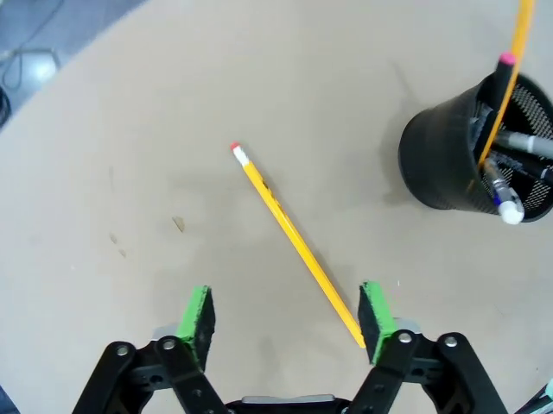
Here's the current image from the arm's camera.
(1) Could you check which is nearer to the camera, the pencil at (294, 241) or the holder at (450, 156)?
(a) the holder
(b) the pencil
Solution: (a)
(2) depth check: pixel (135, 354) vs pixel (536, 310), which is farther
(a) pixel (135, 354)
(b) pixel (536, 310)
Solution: (b)
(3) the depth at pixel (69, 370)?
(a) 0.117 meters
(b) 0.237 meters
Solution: (b)
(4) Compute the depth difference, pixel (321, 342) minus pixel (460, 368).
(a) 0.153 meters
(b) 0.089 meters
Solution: (a)
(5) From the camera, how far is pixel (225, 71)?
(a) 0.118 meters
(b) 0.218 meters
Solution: (b)
